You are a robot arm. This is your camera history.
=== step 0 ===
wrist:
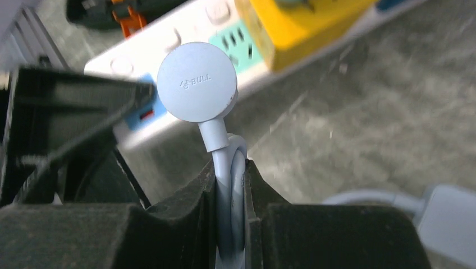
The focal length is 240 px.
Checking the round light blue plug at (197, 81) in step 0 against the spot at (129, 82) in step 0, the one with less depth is the round light blue plug at (197, 81) in step 0.
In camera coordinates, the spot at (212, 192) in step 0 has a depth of 9 centimetres.
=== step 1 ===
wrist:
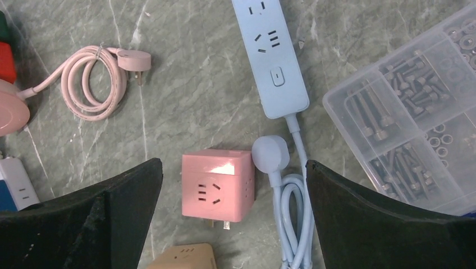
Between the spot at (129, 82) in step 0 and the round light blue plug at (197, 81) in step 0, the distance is 10 centimetres.
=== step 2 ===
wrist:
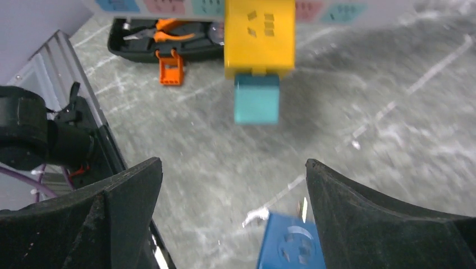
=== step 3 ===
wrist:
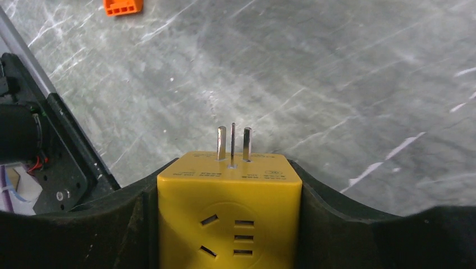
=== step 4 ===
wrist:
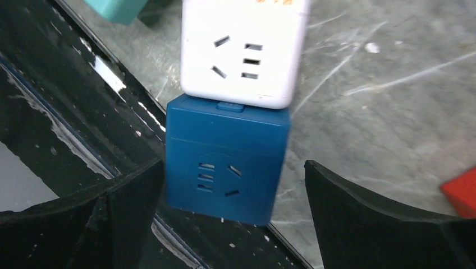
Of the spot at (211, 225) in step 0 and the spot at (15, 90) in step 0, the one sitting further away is the spot at (15, 90) in step 0.
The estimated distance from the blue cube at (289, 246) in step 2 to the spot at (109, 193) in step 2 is 16 centimetres.
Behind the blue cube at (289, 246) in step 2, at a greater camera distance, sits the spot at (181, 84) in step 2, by 16 centimetres.
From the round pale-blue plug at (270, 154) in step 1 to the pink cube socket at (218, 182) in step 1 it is 5 centimetres.
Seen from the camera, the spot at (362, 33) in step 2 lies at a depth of 29 centimetres.
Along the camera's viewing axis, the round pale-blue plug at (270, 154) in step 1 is 23 centimetres out.
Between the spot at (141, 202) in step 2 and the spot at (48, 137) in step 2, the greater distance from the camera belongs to the spot at (48, 137) in step 2.
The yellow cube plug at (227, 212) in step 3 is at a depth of 9 centimetres.
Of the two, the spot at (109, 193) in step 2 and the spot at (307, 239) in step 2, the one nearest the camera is the spot at (109, 193) in step 2.
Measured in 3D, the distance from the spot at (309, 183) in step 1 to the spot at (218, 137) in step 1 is 16 centimetres.
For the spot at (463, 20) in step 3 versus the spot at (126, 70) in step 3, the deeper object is the spot at (126, 70) in step 3.
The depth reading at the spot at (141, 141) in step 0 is 19 centimetres.
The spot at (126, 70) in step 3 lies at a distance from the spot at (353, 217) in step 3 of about 22 centimetres.
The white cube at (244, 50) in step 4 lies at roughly 11 centimetres from the camera.
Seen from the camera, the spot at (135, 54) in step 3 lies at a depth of 22 centimetres.
